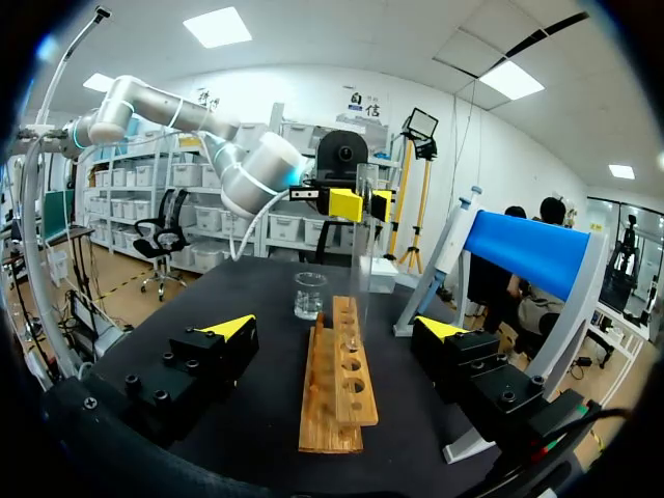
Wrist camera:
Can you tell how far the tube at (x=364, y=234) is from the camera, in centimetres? 19.7 cm
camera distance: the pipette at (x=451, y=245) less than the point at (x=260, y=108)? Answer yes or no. yes
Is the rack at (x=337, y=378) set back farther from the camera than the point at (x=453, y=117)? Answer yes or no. no
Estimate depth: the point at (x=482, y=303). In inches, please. 53.3 in
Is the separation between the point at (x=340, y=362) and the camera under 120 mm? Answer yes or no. no
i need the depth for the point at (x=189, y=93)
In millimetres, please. 2000 mm
